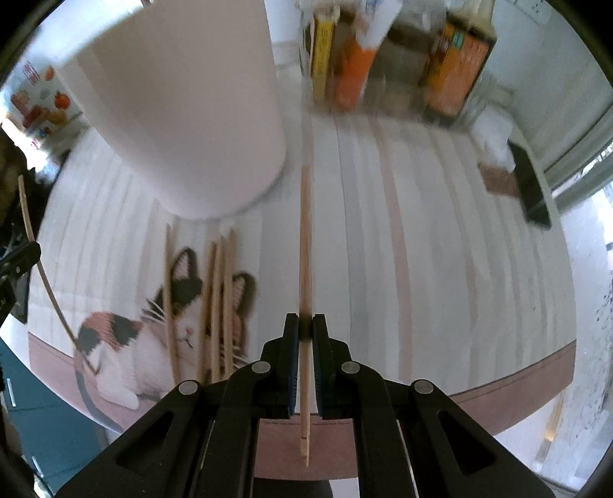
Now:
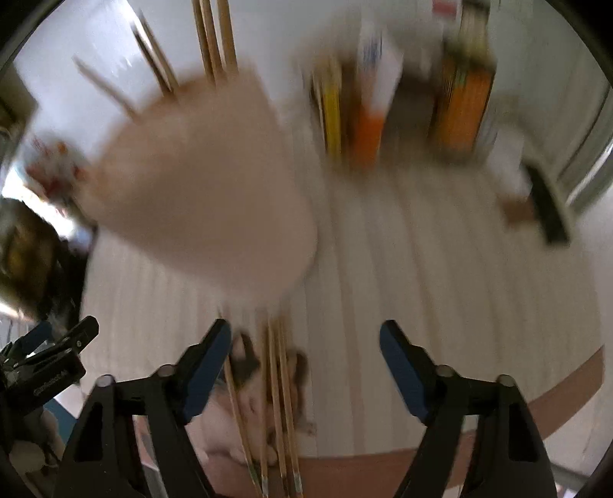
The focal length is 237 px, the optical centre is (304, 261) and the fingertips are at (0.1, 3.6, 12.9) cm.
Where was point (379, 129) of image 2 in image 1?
[369, 62]
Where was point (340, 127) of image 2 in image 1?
[329, 58]
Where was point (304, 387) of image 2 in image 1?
[249, 319]
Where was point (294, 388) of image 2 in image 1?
[238, 318]
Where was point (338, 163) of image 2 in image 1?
[320, 94]
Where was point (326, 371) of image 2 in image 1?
[275, 304]
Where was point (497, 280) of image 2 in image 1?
[474, 238]
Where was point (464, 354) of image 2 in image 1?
[435, 304]
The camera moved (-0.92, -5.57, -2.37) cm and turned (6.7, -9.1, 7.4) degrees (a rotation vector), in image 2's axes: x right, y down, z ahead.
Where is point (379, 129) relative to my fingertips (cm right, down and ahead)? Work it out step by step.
Same point in image 1: (369, 62)
Lens distortion: too large to triangulate
Depth ≈ 21.5 cm
Right of the camera ≈ 8.0 cm
Down from the camera ≈ -14.1 cm
From the fingertips = (right, down, depth) − fingertips = (8.0, -14.1, 21.5) − (0.1, 3.6, 12.9) = (7.9, -17.7, 8.6) cm
Is that point where the fingertips would close? no
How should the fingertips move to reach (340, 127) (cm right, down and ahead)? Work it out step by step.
Same point in image 1: (329, 58)
Lens distortion: too large to triangulate
Depth ≈ 24.5 cm
Right of the camera ≈ 4.3 cm
Down from the camera ≈ -15.9 cm
From the fingertips = (right, down, depth) − fingertips = (4.3, -15.9, 24.5) − (0.1, 3.6, 12.9) = (4.2, -19.5, 11.6) cm
Is that point where the fingertips would close? no
